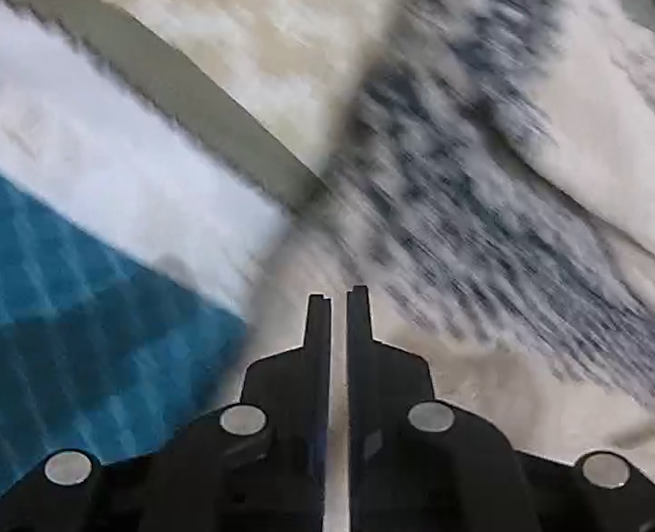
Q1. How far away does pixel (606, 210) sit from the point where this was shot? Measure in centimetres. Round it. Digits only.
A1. 32

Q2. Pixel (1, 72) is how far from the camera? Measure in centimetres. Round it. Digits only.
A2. 13

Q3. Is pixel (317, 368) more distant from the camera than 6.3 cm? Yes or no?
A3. Yes

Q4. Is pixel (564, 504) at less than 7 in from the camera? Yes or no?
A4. Yes

